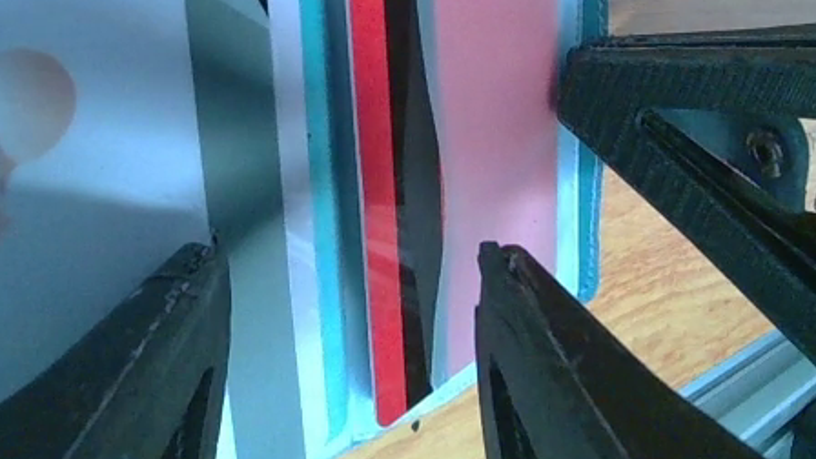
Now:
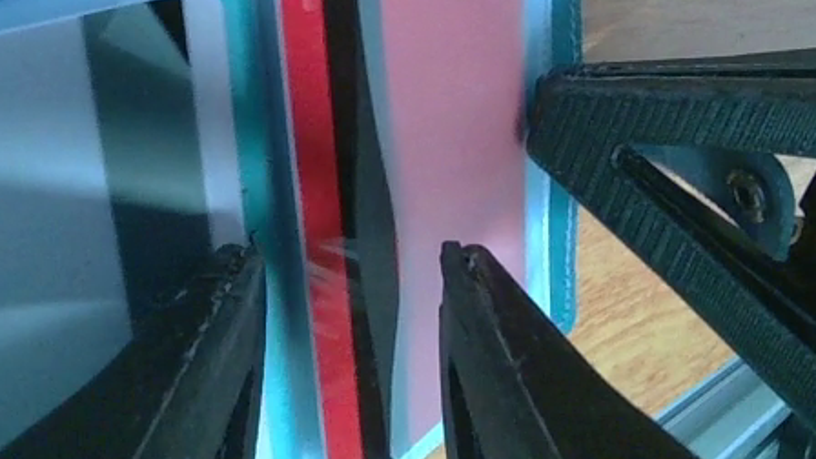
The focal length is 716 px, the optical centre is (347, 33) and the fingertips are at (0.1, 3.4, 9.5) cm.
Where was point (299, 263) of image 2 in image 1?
[356, 204]
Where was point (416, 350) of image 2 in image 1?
[455, 295]
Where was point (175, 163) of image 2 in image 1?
[254, 101]
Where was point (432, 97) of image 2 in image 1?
[474, 59]
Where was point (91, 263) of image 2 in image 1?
[180, 187]
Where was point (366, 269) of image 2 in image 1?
[413, 216]
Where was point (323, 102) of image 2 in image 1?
[381, 56]
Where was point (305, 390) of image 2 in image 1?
[359, 320]
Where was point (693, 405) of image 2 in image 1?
[722, 385]
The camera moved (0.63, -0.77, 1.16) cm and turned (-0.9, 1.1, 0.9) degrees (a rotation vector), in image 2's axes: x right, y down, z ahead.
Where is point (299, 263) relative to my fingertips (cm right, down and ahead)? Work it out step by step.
Match in image 1: (356, 204)
Lens distortion: small
Without the rotation = (356, 204) rotated by (0.9, -1.1, -0.9) degrees = (345, 192)
Parallax in y = 192 - 263 = -71 px
Pixels from centre = 192 - 33 = 159 px
Depth = (focal length * move down - pixels from centre * move ahead) / parallax = (716 * (-0.77) - 159 * 1.16) / (-71) = (-551.32 - 184.44) / (-71) = -735.76 / (-71) = 10.4 cm
Right of the camera = (x - centre x) * depth / focal length = (299 - 347) * 10.4 / 716 = -0.7 cm
Down from the camera = (y - centre y) * depth / focal length = (263 - 33) * 10.4 / 716 = 3.3 cm
From the fingertips = (right, down, depth) - fingertips = (-0.7, 3.3, 10.4) - (0.1, 3.4, 9.5) = (-0.8, -0.1, 0.9) cm
Would closing now pinch that exact spot? maybe
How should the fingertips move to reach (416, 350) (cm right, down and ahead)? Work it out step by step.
Match in image 1: (455, 295)
Lens distortion: small
Without the rotation = (455, 295) rotated by (0.9, -1.1, -0.9) degrees = (444, 280)
Parallax in y = 280 - 350 = -70 px
Pixels from centre = 280 - 33 = 247 px
Depth = (focal length * move down - pixels from centre * move ahead) / parallax = (716 * (-0.77) - 247 * 1.16) / (-70) = (-551.32 - 286.52) / (-70) = -837.84 / (-70) = 12.0 cm
Right of the camera = (x - centre x) * depth / focal length = (416 - 347) * 12.0 / 716 = 1.2 cm
Down from the camera = (y - centre y) * depth / focal length = (350 - 33) * 12.0 / 716 = 5.3 cm
From the fingertips = (right, down, depth) - fingertips = (1.2, 5.3, 12.0) - (0.1, 3.4, 9.5) = (1.1, 1.9, 2.5) cm
Would closing now pinch that exact spot? no
